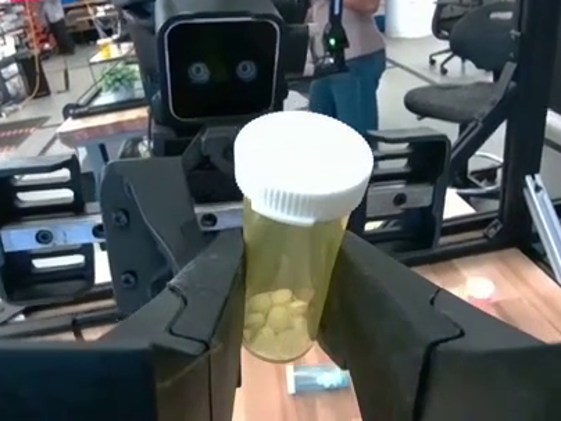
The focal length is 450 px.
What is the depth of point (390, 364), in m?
0.072
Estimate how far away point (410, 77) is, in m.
4.118
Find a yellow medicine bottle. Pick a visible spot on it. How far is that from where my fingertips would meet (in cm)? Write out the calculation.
Where the fingertips would meet: pixel (296, 253), depth ≈ 11.0 cm
Yellow medicine bottle: pixel (292, 250), depth ≈ 9.1 cm
Ahead = object depth - fingertip depth = 9.1 - 11.0 = -1.9 cm
Right of the fingertips ≈ -0.2 cm
Down from the fingertips ≈ -0.4 cm
Distance = √(ahead² + right² + down²) = √((-1.9)² + (-0.2)² + (-0.4)²) = 2.0 cm
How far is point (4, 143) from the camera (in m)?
4.184
